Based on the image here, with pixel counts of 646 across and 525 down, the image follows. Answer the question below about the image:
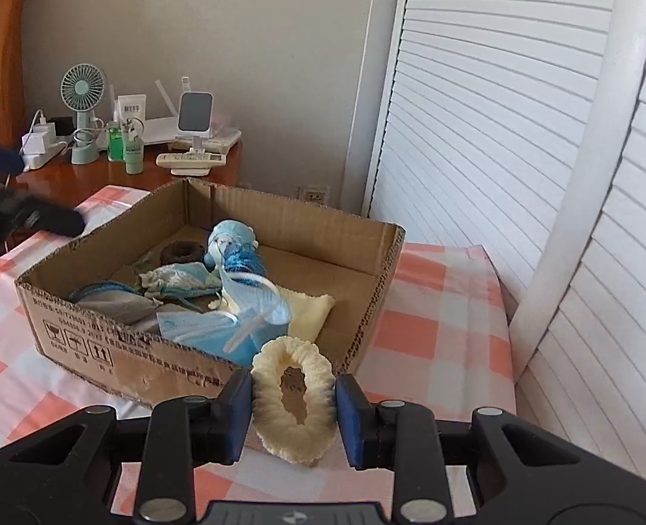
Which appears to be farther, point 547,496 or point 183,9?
point 183,9

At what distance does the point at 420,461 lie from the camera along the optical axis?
2.82 inches

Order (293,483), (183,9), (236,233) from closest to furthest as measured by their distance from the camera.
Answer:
(293,483), (236,233), (183,9)

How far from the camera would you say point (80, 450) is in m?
0.066

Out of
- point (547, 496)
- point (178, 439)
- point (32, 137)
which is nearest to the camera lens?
point (547, 496)

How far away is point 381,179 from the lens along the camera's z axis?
1.043m

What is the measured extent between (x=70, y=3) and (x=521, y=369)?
3.729 ft

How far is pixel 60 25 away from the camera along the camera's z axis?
0.810m

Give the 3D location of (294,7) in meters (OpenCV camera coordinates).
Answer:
(-0.057, -0.590, 0.902)

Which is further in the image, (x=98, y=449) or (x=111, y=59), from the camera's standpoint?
(x=111, y=59)

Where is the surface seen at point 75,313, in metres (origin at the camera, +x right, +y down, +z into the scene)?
(-0.165, 0.033, 0.262)

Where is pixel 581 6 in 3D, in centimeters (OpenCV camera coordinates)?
(27.1, -26.7, 34.4)

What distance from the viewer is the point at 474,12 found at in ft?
1.874

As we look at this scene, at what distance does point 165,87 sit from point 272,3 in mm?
324

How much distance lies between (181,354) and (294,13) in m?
0.917

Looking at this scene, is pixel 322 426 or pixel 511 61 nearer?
pixel 322 426

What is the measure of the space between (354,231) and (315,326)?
0.128m

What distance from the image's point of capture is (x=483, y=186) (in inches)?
22.69

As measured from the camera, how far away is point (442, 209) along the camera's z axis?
70.9cm

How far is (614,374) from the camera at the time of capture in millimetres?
284

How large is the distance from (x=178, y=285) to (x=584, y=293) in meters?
0.349

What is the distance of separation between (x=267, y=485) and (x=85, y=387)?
16.3 centimetres

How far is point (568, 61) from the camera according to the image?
15.06 inches
